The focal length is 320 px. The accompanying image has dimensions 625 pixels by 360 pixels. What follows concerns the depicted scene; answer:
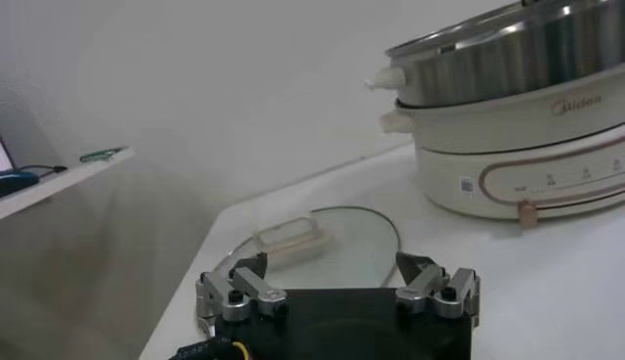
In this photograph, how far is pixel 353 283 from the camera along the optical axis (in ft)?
1.202

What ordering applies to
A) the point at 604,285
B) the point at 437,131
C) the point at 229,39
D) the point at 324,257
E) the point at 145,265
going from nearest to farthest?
the point at 604,285
the point at 437,131
the point at 324,257
the point at 229,39
the point at 145,265

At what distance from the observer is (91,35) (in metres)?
0.660

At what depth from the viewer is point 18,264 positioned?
2.662 ft

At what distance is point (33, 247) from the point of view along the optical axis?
0.799 m

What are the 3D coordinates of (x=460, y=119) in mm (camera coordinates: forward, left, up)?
(345, -156, 68)

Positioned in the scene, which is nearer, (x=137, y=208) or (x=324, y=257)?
(x=324, y=257)

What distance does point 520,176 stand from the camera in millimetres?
331

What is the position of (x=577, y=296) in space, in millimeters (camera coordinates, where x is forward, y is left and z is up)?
(258, -213, -92)

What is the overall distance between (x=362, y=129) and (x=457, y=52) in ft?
1.402

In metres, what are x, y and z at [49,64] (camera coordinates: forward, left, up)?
(0.673, 0.565, 0.252)

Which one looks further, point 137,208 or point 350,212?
point 137,208

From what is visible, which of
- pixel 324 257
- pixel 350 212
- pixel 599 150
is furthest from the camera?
pixel 350 212

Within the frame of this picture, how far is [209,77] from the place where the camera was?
2.273 ft

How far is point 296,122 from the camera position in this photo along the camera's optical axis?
73.0 centimetres

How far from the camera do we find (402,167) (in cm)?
62.9

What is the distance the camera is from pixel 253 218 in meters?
0.644

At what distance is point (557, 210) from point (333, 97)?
0.490 metres

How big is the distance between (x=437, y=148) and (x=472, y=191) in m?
0.066

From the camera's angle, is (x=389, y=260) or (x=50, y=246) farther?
(x=50, y=246)

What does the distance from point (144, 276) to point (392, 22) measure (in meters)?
0.858

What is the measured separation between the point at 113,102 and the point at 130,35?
14.7 centimetres

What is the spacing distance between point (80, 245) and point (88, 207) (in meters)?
0.108
